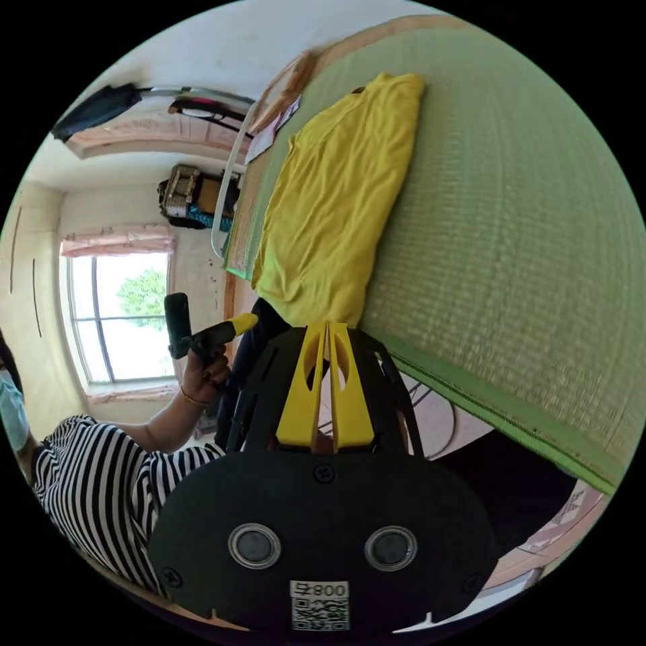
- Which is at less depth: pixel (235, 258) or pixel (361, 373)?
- pixel (361, 373)
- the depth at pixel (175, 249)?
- 201.1 cm
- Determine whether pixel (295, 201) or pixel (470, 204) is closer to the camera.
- pixel (470, 204)
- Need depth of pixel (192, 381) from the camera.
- 26.7 cm
